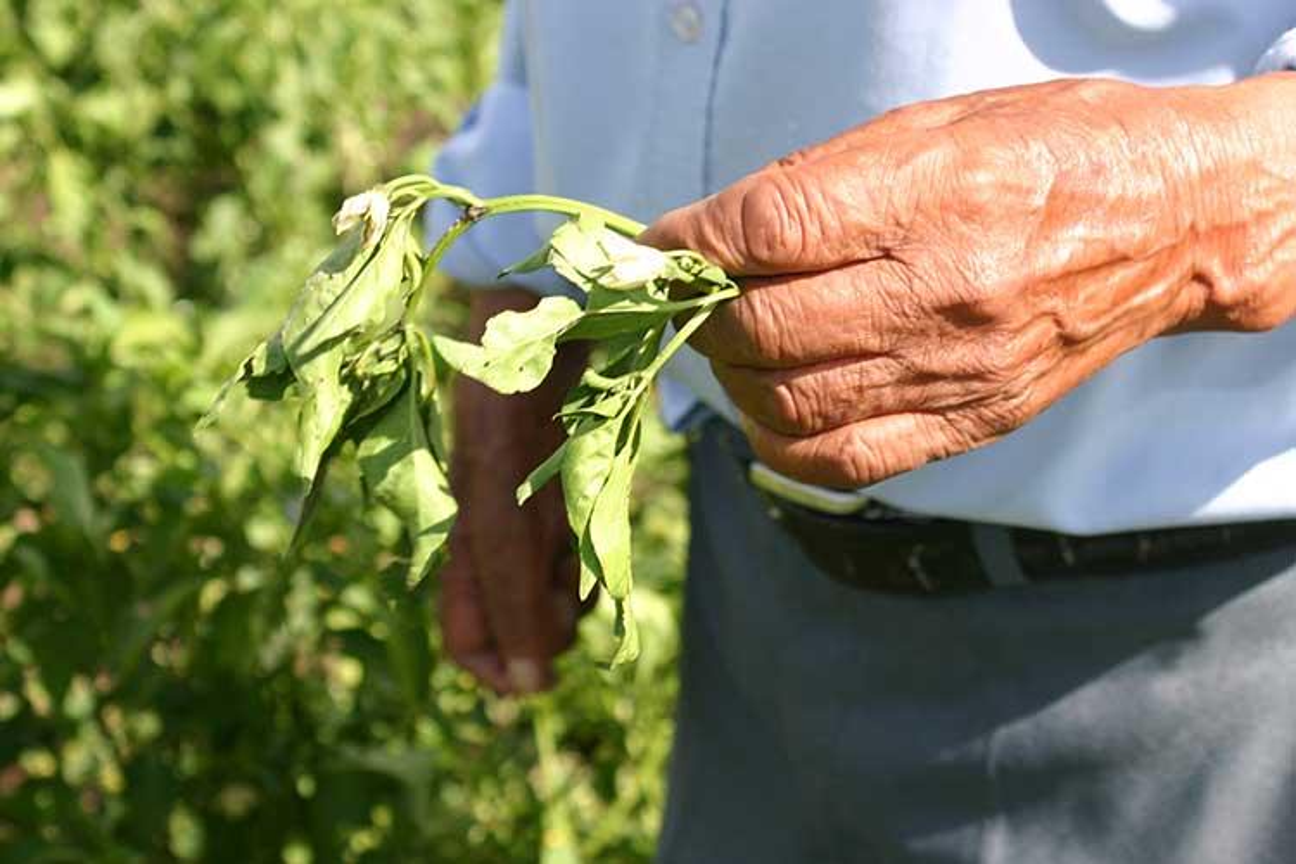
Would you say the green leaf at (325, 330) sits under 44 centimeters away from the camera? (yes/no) no
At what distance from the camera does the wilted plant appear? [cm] 82.0 centimeters
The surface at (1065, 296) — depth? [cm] 88.6 centimeters
